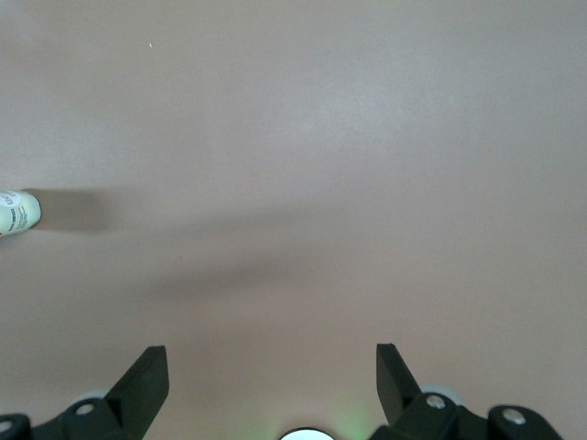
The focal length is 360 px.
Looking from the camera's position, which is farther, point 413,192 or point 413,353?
point 413,353

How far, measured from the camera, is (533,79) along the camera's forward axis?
58.1 cm

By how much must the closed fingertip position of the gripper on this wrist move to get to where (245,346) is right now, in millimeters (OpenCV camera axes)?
(-87, 185, 525)

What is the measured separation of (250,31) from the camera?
0.578m

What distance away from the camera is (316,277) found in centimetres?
65.8

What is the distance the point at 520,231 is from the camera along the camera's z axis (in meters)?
0.631

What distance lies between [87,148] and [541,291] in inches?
34.02

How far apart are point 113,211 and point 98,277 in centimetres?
13.4

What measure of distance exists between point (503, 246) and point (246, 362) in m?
0.531

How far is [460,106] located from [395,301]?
0.361 metres

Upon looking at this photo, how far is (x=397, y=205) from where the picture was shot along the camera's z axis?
0.628 m

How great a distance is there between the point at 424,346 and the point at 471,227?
245 mm

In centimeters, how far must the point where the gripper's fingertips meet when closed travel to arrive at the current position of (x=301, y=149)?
48.6

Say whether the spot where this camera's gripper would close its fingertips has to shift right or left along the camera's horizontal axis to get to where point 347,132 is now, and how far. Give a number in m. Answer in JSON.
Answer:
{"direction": "right", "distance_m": 0.098}

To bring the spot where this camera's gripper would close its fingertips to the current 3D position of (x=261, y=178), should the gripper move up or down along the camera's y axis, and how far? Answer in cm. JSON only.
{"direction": "up", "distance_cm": 13.6}

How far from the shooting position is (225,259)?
65.6 centimetres

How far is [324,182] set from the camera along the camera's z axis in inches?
24.54

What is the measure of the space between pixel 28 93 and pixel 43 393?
0.589m

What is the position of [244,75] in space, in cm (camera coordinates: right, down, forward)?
(-8.6, -24.4, 59.2)

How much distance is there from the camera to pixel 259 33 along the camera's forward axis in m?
0.578

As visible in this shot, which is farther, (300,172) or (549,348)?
(549,348)

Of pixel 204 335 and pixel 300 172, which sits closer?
pixel 300 172

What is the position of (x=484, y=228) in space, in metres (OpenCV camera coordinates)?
(0.338, 0.013, 0.631)

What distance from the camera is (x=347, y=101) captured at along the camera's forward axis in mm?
596

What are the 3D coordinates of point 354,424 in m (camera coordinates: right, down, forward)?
(0.119, 0.414, 0.717)
